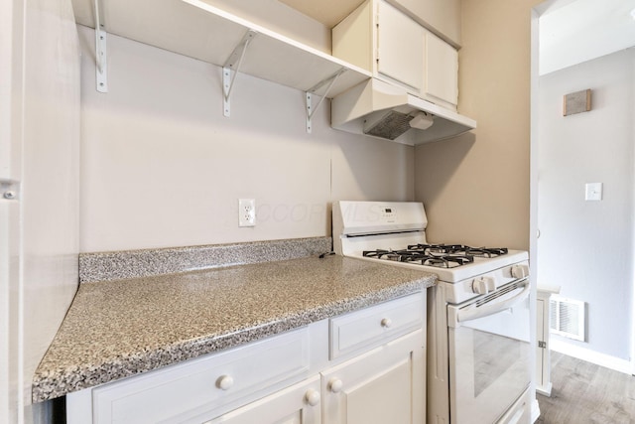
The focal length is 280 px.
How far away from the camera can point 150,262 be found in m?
0.98

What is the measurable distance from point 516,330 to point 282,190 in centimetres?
123

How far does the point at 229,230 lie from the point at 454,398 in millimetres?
1023

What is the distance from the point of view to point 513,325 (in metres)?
1.25

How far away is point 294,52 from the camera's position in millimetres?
1057

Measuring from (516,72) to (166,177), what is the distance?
172 centimetres

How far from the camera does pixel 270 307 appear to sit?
2.20ft

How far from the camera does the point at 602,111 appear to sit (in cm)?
205

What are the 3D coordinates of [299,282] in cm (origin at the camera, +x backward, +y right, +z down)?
(-90, -6, 22)

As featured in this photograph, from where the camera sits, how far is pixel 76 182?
32.4 inches

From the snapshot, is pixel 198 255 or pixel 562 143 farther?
pixel 562 143

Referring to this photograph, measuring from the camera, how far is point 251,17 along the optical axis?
1.21 meters

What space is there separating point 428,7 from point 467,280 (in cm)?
138

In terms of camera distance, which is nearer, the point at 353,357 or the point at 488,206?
the point at 353,357

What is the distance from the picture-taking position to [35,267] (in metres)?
0.39

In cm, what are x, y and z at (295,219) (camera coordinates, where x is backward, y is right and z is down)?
(-138, -11, 4)

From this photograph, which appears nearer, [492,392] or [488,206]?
[492,392]

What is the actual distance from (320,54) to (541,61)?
211 cm

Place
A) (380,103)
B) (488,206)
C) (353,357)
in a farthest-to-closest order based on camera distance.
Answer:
(488,206) > (380,103) > (353,357)

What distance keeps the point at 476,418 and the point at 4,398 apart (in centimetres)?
133

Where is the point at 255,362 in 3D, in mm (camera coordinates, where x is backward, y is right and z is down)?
(-610, -133, 324)

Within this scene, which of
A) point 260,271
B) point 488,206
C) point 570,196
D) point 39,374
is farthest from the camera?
point 570,196

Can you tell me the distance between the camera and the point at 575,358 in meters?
2.13
